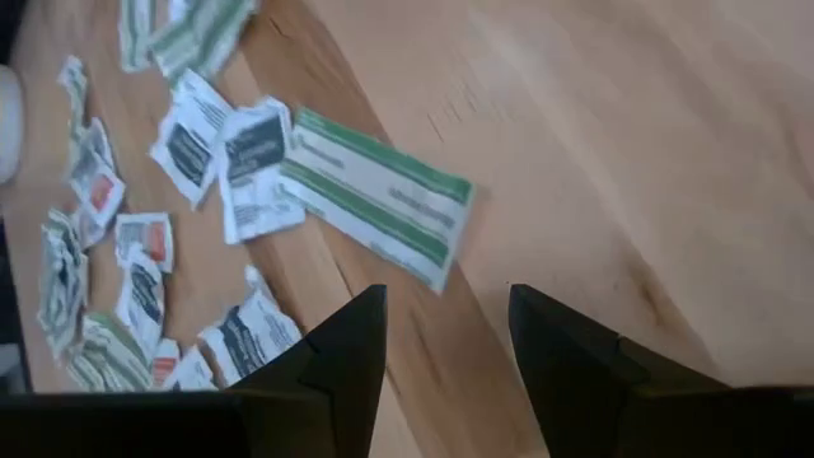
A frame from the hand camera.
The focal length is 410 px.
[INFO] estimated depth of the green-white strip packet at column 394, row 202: 14 centimetres
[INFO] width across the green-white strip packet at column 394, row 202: 3 centimetres
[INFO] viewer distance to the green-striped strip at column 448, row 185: 13 centimetres
